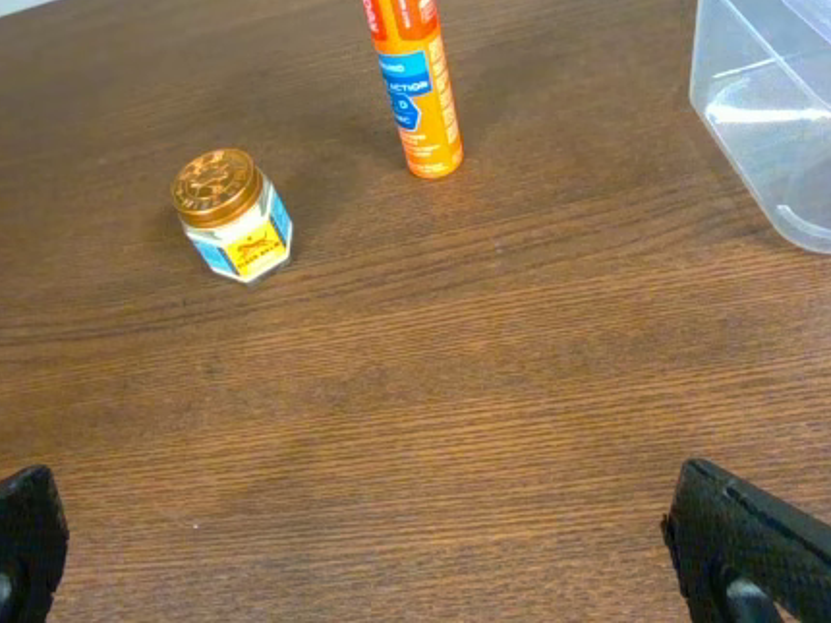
width across the small jar: 43 mm.
the small jar distance from viewpoint: 261 mm.
est. distance the small jar seen at (227, 200) to the container seen at (395, 16): 99 mm.
